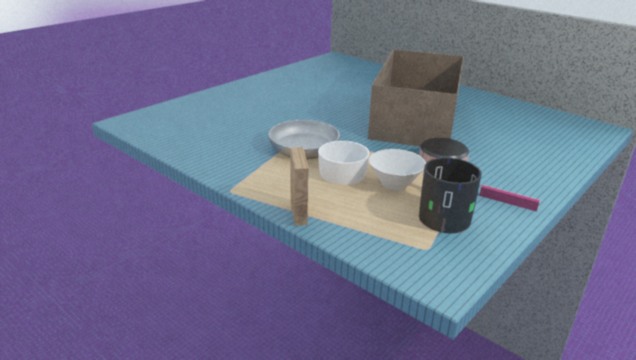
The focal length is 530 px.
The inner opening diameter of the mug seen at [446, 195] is 7 cm.
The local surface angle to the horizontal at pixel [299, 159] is 0 deg.
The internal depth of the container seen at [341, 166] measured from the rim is 4 cm.
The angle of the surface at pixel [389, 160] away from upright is 31 deg.
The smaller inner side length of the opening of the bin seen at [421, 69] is 15 cm.
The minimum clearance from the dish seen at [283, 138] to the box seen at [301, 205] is 13 cm.
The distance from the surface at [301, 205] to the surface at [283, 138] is 30 cm.
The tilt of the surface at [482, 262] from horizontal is 0 deg.
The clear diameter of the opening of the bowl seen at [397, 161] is 9 cm.
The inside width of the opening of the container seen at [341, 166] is 8 cm.
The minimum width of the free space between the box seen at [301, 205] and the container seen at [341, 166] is 7 cm.
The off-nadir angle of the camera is 61 deg.
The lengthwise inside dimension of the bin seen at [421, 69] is 26 cm.
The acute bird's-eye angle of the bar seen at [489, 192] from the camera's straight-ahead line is 61 deg.
